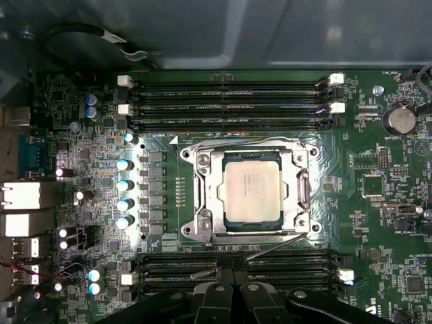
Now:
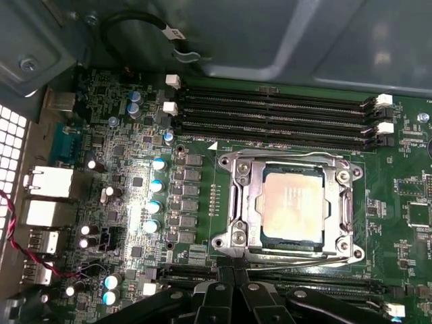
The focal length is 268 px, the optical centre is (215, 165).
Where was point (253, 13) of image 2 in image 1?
[187, 12]
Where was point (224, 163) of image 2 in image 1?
[186, 155]
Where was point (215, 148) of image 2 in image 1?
[176, 142]
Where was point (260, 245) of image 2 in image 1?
[224, 229]
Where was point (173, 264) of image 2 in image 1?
[148, 253]
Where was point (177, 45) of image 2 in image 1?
[122, 46]
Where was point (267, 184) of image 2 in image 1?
[227, 173]
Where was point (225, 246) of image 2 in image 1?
[193, 232]
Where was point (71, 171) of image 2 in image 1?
[37, 184]
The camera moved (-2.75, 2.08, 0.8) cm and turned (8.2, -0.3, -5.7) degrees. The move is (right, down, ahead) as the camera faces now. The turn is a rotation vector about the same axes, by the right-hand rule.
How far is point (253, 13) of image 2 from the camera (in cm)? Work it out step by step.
In image 1: (187, 12)
Lens distortion: small
With the camera's turn undone = (187, 12) rotated by (-8.2, 0.3, 5.7) degrees = (203, 58)
Parallax in x = 203 - 253 = -50 px
Pixels from centre = 203 - 215 = -12 px
Depth = (focal length * move right - pixels from centre * move ahead) / parallax = (268 * (-2.75) - (-12) * 0.8) / (-50) = (-737 - (-9.6)) / (-50) = -727.4 / (-50) = 14.5 cm
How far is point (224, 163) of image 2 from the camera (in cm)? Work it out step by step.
In image 1: (186, 155)
Lens distortion: small
With the camera's turn undone = (186, 155) rotated by (-8.2, 0.3, 5.7) degrees = (187, 191)
Parallax in x = 187 - 224 = -37 px
Pixels from centre = 187 - 215 = -28 px
Depth = (focal length * move right - pixels from centre * move ahead) / parallax = (268 * (-2.75) - (-28) * 0.8) / (-37) = (-737 - (-22.4)) / (-37) = -714.6 / (-37) = 19.3 cm
